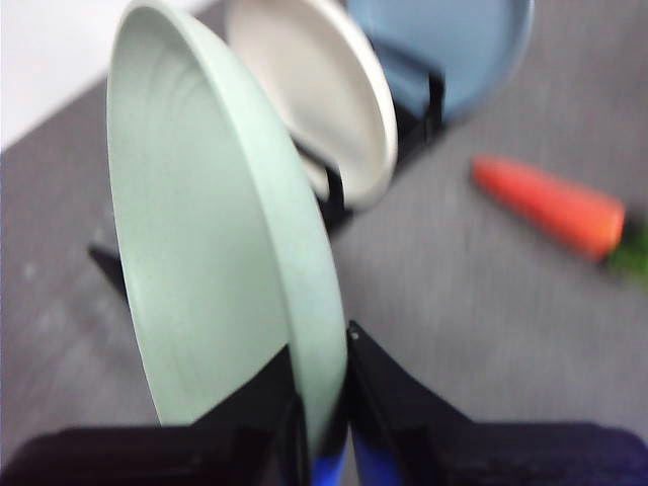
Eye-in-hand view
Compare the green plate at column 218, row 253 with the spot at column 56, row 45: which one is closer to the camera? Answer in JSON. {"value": "green plate at column 218, row 253"}
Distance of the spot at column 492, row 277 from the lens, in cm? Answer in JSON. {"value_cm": 40.0}
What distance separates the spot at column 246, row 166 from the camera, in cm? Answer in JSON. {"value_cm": 8.9}
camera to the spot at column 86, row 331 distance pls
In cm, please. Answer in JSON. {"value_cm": 45.4}
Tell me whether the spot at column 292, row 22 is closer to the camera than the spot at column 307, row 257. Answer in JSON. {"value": false}
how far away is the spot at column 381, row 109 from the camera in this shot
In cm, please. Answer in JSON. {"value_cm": 31.3}
